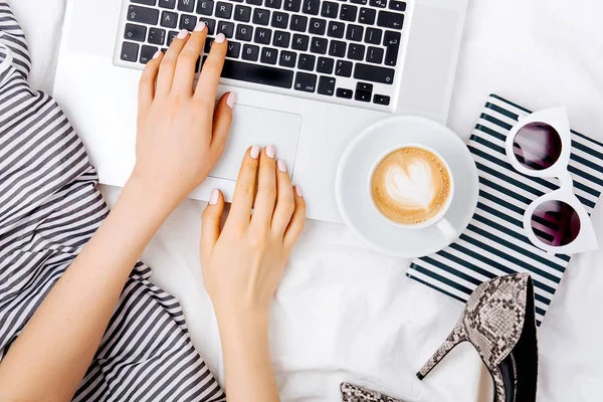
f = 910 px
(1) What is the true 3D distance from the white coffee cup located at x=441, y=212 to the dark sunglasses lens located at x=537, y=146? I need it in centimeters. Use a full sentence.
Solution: The white coffee cup located at x=441, y=212 and the dark sunglasses lens located at x=537, y=146 sit about 14.1 cm from each other.
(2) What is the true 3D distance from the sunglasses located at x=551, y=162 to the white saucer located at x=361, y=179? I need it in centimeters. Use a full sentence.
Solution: The sunglasses located at x=551, y=162 and the white saucer located at x=361, y=179 sit about 19.3 cm from each other.
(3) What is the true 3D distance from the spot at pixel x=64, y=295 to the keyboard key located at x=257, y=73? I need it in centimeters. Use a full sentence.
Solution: The spot at pixel x=64, y=295 and the keyboard key located at x=257, y=73 sit about 28.6 cm from each other.
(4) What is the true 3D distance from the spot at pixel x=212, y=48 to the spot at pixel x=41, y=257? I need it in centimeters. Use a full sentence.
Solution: The spot at pixel x=212, y=48 and the spot at pixel x=41, y=257 sit about 27.2 cm from each other.
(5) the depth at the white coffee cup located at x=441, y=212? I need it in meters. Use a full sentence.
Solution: The white coffee cup located at x=441, y=212 sits 0.843 m from the camera.
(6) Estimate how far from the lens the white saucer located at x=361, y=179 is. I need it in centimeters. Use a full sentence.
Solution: The white saucer located at x=361, y=179 is at a depth of 89.2 cm.
